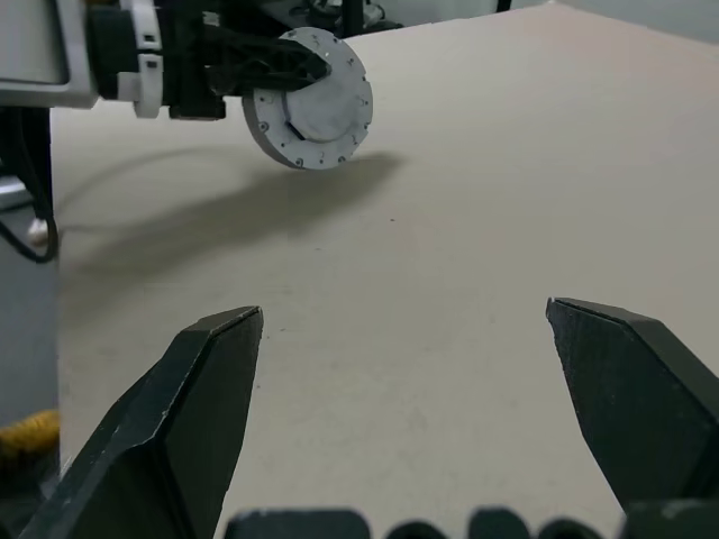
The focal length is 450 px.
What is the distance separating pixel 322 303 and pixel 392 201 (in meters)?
0.105

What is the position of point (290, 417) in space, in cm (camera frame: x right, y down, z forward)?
(-2.8, 6.4, 19.1)

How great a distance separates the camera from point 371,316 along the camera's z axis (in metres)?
0.231

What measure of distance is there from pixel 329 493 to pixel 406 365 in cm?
6.7

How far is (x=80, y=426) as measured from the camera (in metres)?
0.191

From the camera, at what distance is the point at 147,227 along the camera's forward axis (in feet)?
0.967

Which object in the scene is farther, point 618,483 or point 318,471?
point 318,471

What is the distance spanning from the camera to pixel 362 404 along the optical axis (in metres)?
0.193

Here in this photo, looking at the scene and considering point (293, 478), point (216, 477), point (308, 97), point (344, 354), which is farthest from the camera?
point (308, 97)

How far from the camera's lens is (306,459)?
0.579 ft

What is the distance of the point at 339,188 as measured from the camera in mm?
322

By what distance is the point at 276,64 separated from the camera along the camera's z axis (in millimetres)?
259

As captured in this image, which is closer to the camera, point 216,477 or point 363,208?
point 216,477

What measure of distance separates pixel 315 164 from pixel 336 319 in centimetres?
12.3

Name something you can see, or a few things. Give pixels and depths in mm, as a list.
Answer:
- motor housing (307, 98): 283 mm

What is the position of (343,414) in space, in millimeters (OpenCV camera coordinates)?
(-6, 62, 190)

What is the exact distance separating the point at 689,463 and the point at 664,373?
0.012 m

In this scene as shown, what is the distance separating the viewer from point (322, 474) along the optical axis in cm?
17.2
